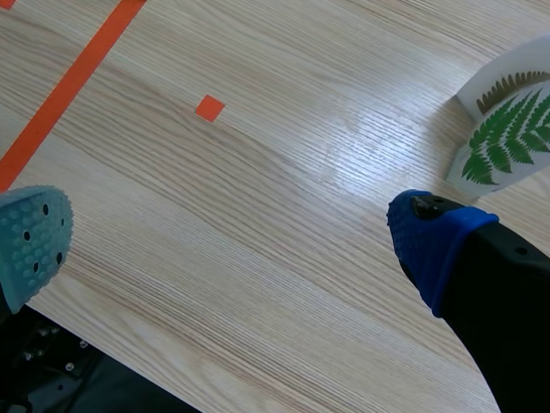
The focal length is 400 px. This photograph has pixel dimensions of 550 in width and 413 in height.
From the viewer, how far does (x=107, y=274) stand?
0.31 meters

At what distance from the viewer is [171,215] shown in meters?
0.32

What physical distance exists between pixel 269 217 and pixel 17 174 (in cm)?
21.3

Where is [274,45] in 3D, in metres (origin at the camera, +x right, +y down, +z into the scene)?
(-0.001, -0.146, 0.353)

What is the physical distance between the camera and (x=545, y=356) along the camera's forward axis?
6.8 centimetres

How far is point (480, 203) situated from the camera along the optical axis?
0.33m

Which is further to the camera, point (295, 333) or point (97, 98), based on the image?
point (97, 98)

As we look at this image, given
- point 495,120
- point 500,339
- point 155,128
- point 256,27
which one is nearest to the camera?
point 500,339

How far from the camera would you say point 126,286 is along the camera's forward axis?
1.010 feet

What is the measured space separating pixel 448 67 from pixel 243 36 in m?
0.19

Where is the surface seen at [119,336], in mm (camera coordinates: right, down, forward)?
(-119, 100, 301)

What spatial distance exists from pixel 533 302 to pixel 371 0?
367mm

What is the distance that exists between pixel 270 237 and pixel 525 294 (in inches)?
9.96

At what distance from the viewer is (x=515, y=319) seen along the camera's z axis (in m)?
0.07

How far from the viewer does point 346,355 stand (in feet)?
1.00

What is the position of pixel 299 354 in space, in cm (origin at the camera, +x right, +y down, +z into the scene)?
(1.9, 11.3, 30.4)

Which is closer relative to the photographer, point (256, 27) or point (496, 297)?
point (496, 297)

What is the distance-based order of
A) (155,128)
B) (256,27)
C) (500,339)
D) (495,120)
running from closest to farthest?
(500,339) → (495,120) → (155,128) → (256,27)

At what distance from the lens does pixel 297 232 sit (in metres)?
0.32

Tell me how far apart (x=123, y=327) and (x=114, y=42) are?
0.25 metres

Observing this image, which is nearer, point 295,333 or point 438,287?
point 438,287

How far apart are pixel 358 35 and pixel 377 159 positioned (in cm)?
12.0

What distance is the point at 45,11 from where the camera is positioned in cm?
34.9
